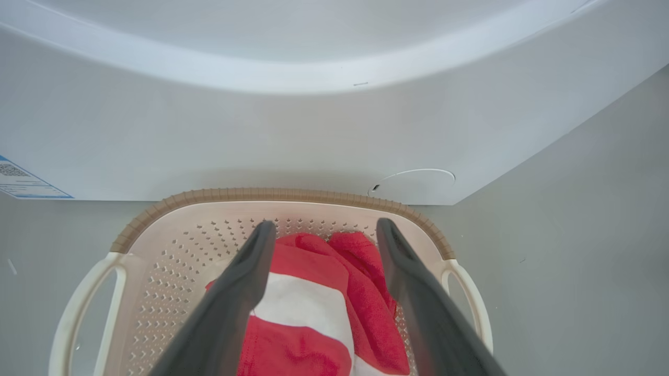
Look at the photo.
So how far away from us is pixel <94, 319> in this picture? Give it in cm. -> It's about 24.7 cm away.
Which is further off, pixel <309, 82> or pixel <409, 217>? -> Pixel <409, 217> is further away.
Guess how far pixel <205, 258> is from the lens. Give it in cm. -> I'd estimate 26.5 cm.
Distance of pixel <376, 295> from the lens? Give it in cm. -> About 24.9 cm from the camera.
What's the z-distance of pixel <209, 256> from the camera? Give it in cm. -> About 26.8 cm.
